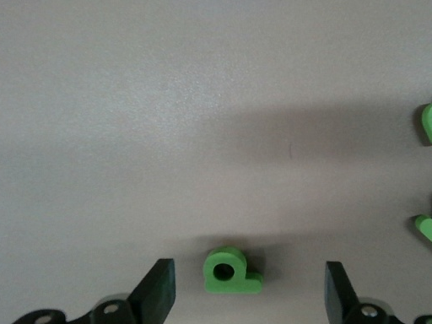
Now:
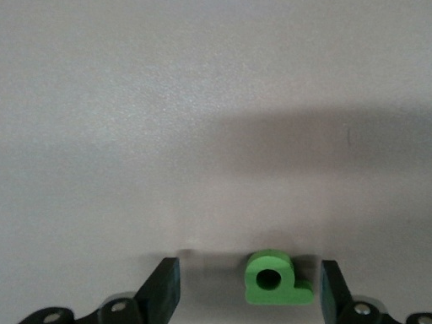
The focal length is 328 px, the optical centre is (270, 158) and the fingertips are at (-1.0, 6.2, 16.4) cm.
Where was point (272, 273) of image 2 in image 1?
[226, 266]
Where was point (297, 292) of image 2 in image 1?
[248, 282]
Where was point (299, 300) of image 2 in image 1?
[250, 290]
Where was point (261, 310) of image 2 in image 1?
[217, 297]
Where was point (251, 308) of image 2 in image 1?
[207, 296]
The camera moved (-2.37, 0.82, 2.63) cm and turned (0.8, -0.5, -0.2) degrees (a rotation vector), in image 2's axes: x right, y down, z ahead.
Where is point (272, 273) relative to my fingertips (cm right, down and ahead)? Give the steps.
Match in image 1: (226, 266)
Lens distortion: small
With the camera's turn undone = (226, 266) rotated by (-0.8, 0.5, 0.2) degrees = (228, 271)
Disparity in x = 228 − 272 = -44 px
Pixels from centre = 228 − 270 = -42 px
Depth = (focal length × move right − pixels from centre × move ahead) ÷ disparity = (328 × (-2.37) − (-42) × 2.63) ÷ (-44) = (-777.36 − (-110.46)) ÷ (-44) = -666.9 ÷ (-44) = 15.2 cm
Right of the camera = (x − centre x) × depth ÷ focal length = (272 − 270) × 15.2 ÷ 328 = 0.1 cm
Down from the camera = (y − centre y) × depth ÷ focal length = (273 − 158) × 15.2 ÷ 328 = 5.3 cm
From the fingertips = (right, down, depth) − fingertips = (0.1, 5.3, 15.2) − (-1.0, 6.2, 16.4) = (1.1, -0.9, -1.2) cm
Between the fingers? yes
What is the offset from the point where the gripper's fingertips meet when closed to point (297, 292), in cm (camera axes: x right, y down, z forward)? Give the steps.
Match in image 1: (248, 282)
Lens distortion: small
With the camera's turn undone = (248, 282) rotated by (-0.8, 0.5, 0.2) degrees = (250, 287)
Disparity in x = 250 − 297 = -47 px
Pixels from centre = 250 − 270 = -20 px
Depth = (focal length × move right − pixels from centre × move ahead) ÷ disparity = (328 × (-2.37) − (-20) × 2.63) ÷ (-47) = (-777.36 − (-52.6)) ÷ (-47) = -724.76 ÷ (-47) = 15.4 cm
Right of the camera = (x − centre x) × depth ÷ focal length = (297 − 270) × 15.4 ÷ 328 = 1.3 cm
Down from the camera = (y − centre y) × depth ÷ focal length = (292 − 158) × 15.4 ÷ 328 = 6.3 cm
From the fingertips = (right, down, depth) − fingertips = (1.3, 6.3, 15.4) − (-1.0, 6.2, 16.4) = (2.3, 0.1, -1.0) cm
Between the fingers? maybe
